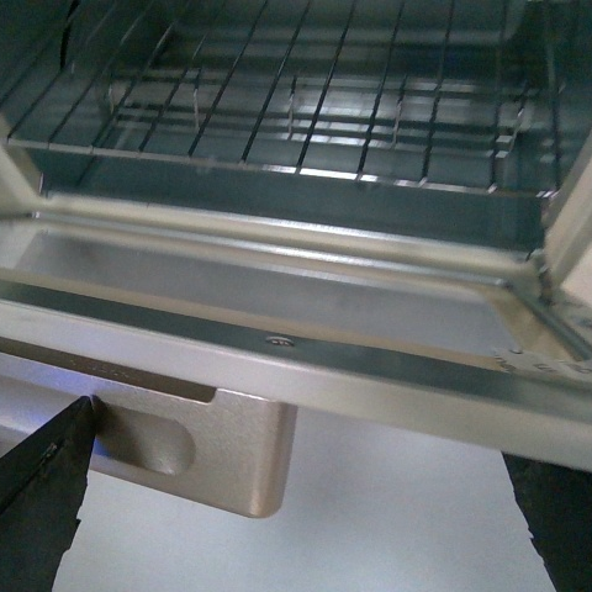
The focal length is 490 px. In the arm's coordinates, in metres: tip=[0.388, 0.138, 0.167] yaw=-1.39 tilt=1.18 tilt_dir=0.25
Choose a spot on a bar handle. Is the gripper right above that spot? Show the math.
Bar handle: at (186, 432)
Going straight down, the gripper lands at: (287, 411)
Offset right in the image ≈ -0.018 m
Offset up in the image ≈ -0.006 m
Image right, in the arm's axes = (cos(yaw), sin(yaw)) = (cos(-1.39), sin(-1.39)) = (0.180, -0.984)
Image up, in the arm's axes = (-sin(yaw), cos(yaw)) = (0.984, 0.180)
Move = offset right * image right + offset up * image up = -0.018 * (0.180, -0.984) + (-0.006) * (0.984, 0.180) = (-0.009, 0.017) m
New position = tip + move = (0.388, 0.138) + (-0.009, 0.017) = (0.379, 0.155) m
Distance to move = sqrt((-0.009)^2 + 0.017^2) = 0.019 m
Lined up (within 0.02 m)? 0.019 < 0.02, so yes
